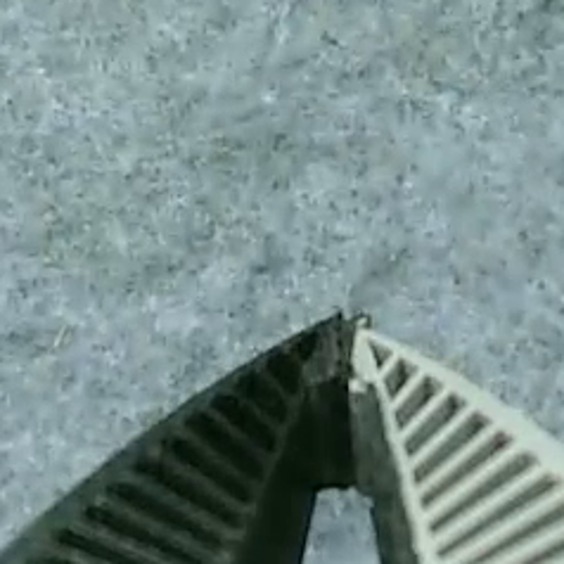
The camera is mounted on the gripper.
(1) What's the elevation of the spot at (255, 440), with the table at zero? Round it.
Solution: 3 centimetres
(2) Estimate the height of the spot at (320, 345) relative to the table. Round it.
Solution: 2 centimetres
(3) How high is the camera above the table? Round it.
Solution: 14 centimetres
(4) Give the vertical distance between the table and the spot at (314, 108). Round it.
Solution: 0 centimetres
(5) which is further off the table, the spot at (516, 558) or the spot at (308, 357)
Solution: the spot at (516, 558)
